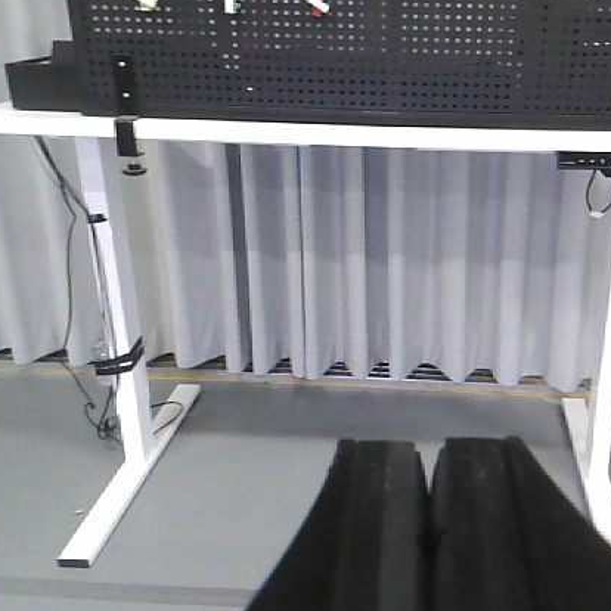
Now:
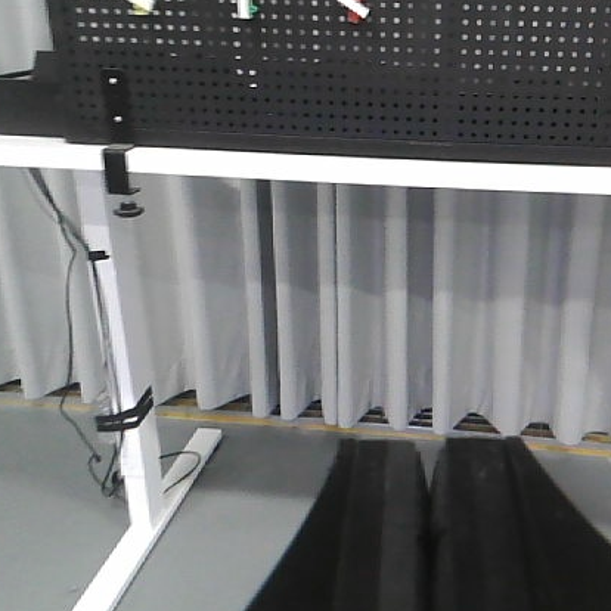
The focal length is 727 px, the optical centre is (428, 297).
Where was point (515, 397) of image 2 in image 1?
[461, 348]
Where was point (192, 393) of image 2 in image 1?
[171, 355]
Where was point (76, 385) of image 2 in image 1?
[62, 352]
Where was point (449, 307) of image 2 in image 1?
[402, 270]
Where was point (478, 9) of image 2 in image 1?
[415, 6]
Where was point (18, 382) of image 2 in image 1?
[7, 351]
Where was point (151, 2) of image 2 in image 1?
[154, 0]
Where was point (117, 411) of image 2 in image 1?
[113, 356]
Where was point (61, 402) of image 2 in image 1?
[48, 366]
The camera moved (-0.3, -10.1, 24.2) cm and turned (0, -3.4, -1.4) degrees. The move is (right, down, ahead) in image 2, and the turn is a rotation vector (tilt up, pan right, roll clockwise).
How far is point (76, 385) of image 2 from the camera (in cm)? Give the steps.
Same point in image 1: (62, 352)
Lens distortion: small
Corrected for the turn = (62, 352) rotated by (0, 3.4, 1.4) degrees = (113, 342)
Shift in y = 342 - 385 = -43 px
Pixels from centre = 342 - 297 = 45 px
Depth = (focal length * move down - pixels from centre * move ahead) / shift = (727 * (-10.1) - 45 * 24.2) / (-43) = (-7342.7 - 1089) / (-43) = -8431.7 / (-43) = 196.1 cm
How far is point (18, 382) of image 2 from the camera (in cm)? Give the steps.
Same point in image 1: (7, 351)
Lens distortion: small
Corrected for the turn = (7, 351) rotated by (0, 3.4, 1.4) degrees = (62, 340)
Shift in x = 62 - 18 = 44 px
Pixels from centre = 62 - 428 = -366 px
Depth = (focal length * move right - pixels from centre * move ahead) / shift = (727 * (-0.3) - (-366) * 24.2) / 44 = (-218.1 - (-8857.2)) / 44 = 8639.1 / 44 = 196.3 cm
